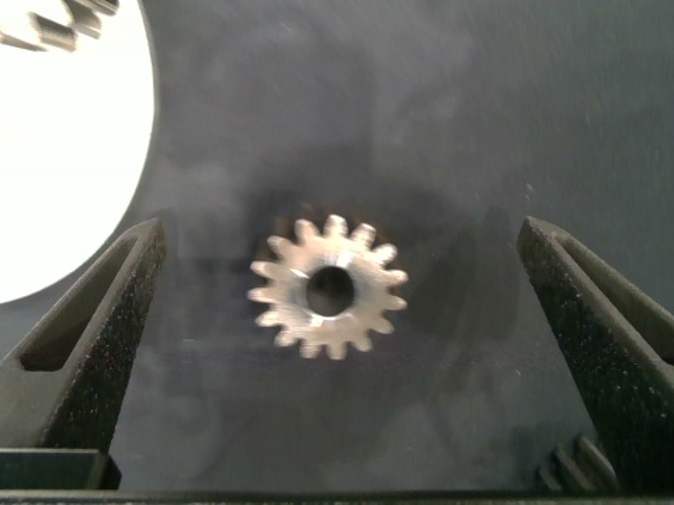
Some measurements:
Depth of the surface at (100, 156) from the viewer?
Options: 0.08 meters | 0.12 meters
0.12 meters

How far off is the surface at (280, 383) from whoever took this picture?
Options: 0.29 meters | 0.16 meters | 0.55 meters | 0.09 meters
0.16 meters

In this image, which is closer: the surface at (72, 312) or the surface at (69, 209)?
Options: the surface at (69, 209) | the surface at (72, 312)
the surface at (72, 312)

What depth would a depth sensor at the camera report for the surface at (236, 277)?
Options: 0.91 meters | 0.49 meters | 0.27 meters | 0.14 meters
0.14 meters

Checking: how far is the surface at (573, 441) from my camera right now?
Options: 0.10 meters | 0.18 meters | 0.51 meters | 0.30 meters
0.18 meters

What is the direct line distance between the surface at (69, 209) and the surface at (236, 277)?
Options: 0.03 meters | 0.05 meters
0.05 meters

